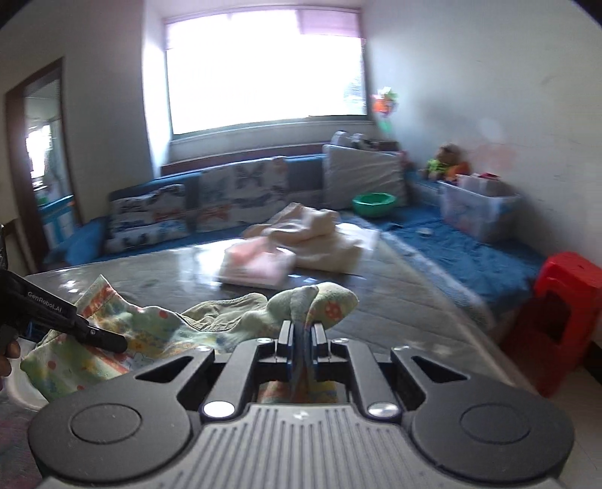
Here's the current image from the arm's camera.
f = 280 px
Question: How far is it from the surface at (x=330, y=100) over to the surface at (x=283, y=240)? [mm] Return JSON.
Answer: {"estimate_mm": 2625}

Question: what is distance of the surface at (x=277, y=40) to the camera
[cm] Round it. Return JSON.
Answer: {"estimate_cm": 220}

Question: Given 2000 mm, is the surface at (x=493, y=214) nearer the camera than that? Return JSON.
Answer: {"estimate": true}

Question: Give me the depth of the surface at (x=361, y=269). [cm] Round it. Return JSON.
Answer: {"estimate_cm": 50}

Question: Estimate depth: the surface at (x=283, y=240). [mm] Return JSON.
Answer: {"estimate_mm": 560}

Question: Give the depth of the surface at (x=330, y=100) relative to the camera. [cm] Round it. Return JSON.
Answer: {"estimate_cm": 259}

